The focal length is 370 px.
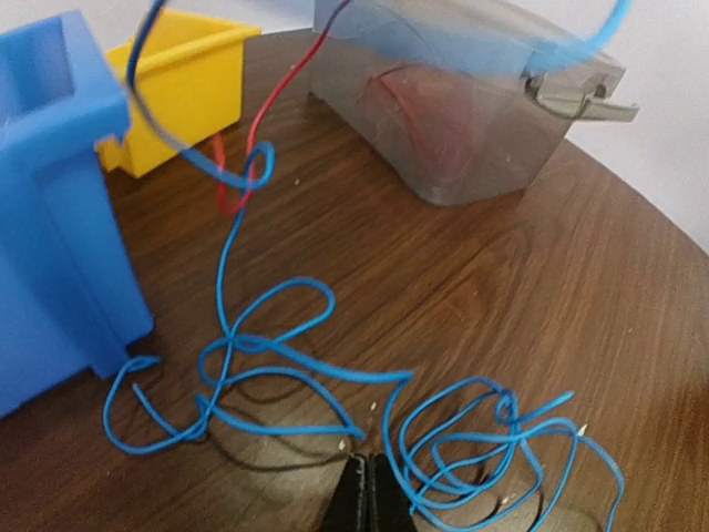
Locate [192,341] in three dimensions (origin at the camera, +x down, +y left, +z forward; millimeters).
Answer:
(28, 76, 151)

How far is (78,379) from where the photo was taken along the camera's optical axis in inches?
4.92

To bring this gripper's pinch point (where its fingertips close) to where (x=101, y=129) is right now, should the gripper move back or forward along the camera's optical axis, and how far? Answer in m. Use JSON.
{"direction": "back", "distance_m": 0.027}

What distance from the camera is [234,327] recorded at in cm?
16.0

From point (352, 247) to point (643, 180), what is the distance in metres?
0.42

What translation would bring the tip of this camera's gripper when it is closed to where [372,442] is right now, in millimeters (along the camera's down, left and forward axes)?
(14, -2, 48)

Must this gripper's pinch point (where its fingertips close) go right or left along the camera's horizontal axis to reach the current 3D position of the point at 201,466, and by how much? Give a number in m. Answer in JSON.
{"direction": "left", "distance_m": 0.063}

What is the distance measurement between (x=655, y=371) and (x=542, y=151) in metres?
0.18

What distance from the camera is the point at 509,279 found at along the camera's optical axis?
8.55 inches

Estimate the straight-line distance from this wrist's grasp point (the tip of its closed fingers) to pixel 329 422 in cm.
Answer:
5.2

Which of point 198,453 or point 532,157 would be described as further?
point 532,157

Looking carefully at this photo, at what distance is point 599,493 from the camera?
0.454 feet

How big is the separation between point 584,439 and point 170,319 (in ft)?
0.70

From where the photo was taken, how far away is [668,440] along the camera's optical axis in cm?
16.3

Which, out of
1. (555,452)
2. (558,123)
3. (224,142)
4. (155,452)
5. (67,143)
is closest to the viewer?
(67,143)

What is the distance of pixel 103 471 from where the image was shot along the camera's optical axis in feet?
0.35

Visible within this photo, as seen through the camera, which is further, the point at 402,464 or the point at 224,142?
the point at 224,142

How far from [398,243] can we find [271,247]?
7.2 cm

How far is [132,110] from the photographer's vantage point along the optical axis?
0.17 meters

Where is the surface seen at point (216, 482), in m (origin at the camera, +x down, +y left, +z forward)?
(0.076, 0.055, 0.117)

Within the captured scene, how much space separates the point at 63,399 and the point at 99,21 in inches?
15.97

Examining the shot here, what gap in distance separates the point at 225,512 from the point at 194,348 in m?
0.07

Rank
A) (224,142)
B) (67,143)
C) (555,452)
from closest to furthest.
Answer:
(67,143) < (555,452) < (224,142)

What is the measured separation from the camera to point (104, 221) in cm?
9.3

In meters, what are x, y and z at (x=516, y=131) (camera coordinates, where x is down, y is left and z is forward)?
(-0.089, -0.093, 0.203)

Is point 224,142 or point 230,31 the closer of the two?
point 230,31

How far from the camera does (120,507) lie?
0.329 feet
